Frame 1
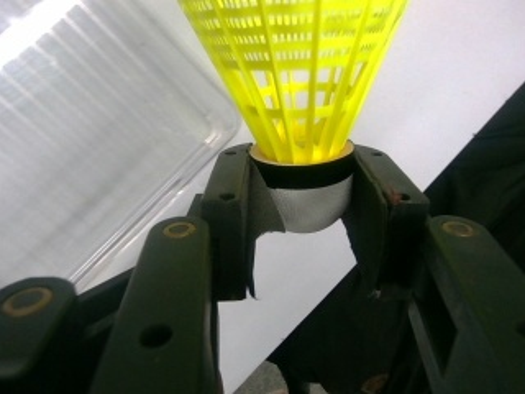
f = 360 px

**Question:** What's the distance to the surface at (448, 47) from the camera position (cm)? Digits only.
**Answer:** 23.6

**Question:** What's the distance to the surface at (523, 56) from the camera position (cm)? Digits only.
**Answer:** 25.0

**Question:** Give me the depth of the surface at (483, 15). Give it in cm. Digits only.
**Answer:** 23.8

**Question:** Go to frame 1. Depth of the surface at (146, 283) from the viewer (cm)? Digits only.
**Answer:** 6.4

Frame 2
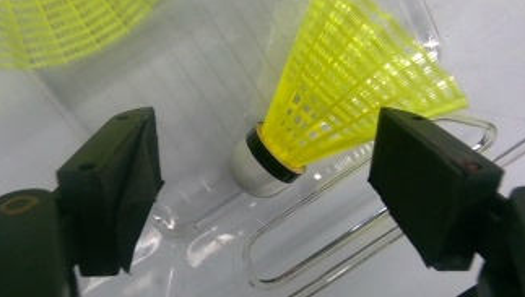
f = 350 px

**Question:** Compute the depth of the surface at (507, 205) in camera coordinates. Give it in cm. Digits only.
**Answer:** 7.4

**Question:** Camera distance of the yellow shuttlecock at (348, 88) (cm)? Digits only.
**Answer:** 12.1

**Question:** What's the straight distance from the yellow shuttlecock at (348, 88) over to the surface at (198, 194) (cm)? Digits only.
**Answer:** 8.1

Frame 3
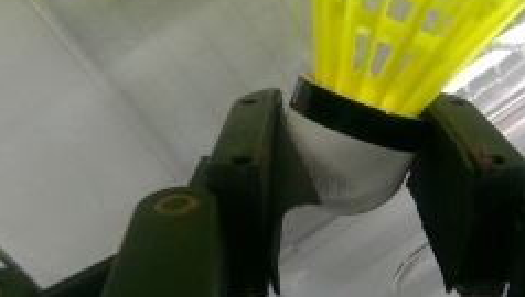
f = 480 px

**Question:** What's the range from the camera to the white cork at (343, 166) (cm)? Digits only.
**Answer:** 9.3

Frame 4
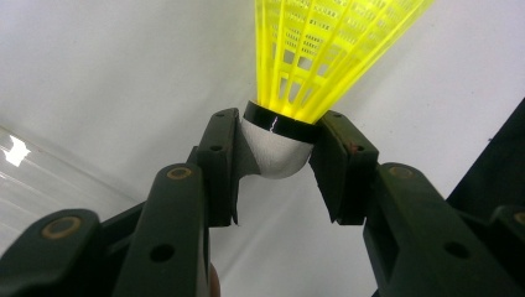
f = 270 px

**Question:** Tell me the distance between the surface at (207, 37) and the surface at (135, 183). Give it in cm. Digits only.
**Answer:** 7.6

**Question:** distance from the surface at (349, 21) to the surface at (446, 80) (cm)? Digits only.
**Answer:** 9.6

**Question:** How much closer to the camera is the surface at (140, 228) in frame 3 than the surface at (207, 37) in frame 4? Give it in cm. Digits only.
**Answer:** 4.7

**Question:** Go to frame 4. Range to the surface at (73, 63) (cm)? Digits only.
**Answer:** 11.4

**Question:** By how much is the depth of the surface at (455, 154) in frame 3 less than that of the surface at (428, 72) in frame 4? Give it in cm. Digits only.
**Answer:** 5.8

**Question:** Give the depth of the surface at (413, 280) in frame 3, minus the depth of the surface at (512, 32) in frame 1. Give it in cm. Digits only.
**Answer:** -9.5

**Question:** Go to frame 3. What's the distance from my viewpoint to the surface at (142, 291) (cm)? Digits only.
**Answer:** 6.1

